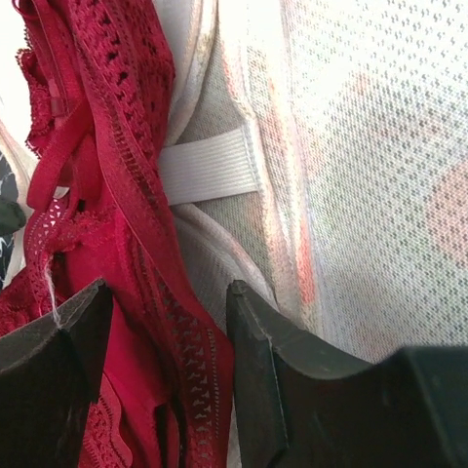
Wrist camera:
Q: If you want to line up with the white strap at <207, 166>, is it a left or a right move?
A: Confirmed: right.
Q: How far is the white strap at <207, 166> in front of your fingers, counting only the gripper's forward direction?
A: Something like 4.2 cm.
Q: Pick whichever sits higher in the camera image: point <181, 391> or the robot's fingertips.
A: In the camera image, the robot's fingertips appear higher than point <181, 391>.
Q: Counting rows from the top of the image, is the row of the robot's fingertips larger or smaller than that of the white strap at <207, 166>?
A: The row number is larger for the robot's fingertips.
